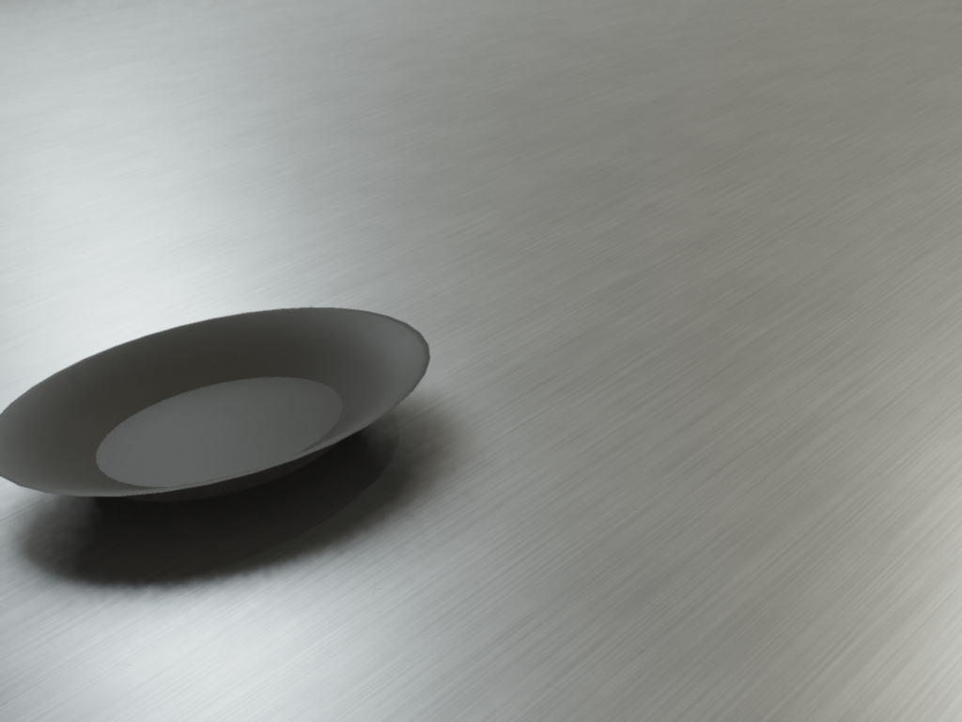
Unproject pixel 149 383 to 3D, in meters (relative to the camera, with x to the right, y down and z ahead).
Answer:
(-0.132, 0.009, 0.549)

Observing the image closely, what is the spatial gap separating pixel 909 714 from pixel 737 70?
28.60 inches

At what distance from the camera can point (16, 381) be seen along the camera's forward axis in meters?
0.602

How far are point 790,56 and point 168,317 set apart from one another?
0.538 metres

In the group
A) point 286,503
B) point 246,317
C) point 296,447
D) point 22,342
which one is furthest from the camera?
point 22,342

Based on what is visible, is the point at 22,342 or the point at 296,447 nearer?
the point at 296,447

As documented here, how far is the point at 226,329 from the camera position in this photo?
571 mm

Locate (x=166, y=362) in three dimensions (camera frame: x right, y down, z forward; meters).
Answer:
(-0.127, 0.001, 0.559)

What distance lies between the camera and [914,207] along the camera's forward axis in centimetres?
63.7

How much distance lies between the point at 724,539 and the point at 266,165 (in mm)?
597

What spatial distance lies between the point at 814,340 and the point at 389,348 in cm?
15.9

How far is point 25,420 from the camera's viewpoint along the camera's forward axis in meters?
0.511

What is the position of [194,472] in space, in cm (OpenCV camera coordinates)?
(-9.9, 3.8, 47.6)

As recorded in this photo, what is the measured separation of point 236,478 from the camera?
451 millimetres

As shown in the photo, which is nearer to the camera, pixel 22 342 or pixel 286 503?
pixel 286 503

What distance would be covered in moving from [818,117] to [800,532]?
0.482 meters

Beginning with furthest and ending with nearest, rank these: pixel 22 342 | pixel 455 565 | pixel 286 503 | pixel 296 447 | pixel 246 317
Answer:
1. pixel 22 342
2. pixel 246 317
3. pixel 296 447
4. pixel 286 503
5. pixel 455 565

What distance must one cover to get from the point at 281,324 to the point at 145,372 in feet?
0.190

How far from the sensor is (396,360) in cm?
51.4

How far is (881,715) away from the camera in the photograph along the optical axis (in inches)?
12.22

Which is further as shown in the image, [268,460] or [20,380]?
[20,380]

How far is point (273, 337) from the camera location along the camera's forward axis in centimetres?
56.4

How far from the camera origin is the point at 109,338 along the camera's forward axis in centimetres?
63.6
